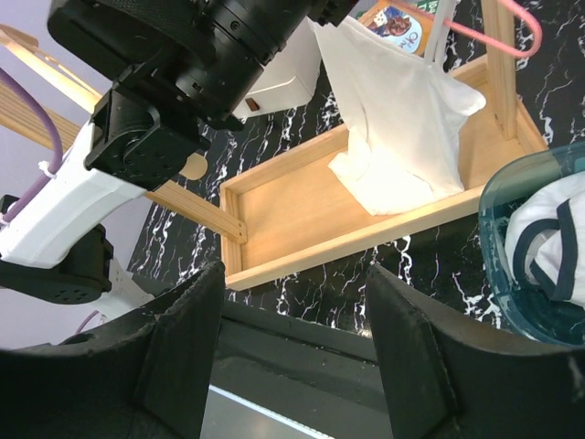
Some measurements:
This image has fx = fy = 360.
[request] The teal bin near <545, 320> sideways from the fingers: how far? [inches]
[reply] right by 12.5 inches
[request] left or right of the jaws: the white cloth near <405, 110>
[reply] right
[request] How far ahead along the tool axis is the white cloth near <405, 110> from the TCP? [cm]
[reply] ~33.8 centimeters
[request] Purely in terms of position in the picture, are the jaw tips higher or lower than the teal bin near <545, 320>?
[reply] higher
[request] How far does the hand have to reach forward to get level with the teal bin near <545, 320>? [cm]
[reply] ~11.3 centimeters
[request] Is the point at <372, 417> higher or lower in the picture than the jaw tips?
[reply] lower
